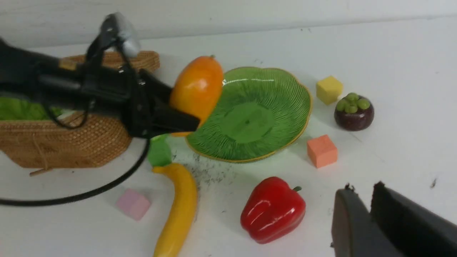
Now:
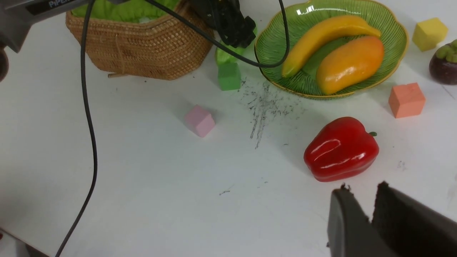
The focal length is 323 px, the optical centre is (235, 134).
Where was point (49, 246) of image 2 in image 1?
out of view
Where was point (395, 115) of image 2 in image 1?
[316, 166]
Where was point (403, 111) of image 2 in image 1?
[321, 162]
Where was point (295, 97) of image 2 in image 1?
[225, 163]
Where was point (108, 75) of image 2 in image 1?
[31, 173]
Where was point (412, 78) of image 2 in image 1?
[323, 130]
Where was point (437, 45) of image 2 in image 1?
[338, 98]
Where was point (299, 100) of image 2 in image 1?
[230, 165]
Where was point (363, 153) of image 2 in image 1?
[293, 209]
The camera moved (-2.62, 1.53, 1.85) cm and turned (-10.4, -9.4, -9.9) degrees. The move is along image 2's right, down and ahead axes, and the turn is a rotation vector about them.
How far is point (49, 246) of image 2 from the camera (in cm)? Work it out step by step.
Same point in image 1: out of view, so can't triangulate
Depth ≈ 50.0 cm
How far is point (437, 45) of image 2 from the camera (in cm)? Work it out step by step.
Same point in image 1: (338, 98)
Lens distortion: small
Corrected for the turn = (338, 98) rotated by (10.4, 9.4, 9.9) degrees = (416, 57)
Shift in x = 416 - 437 = -21 px
Pixels from centre = 416 - 235 = 181 px
Depth = (focal length × move right - pixels from centre × move ahead) / shift = (323 × (-2.62) - 181 × 1.85) / (-21) = (-846.26 - 334.85) / (-21) = -1181.11 / (-21) = 56.2 cm
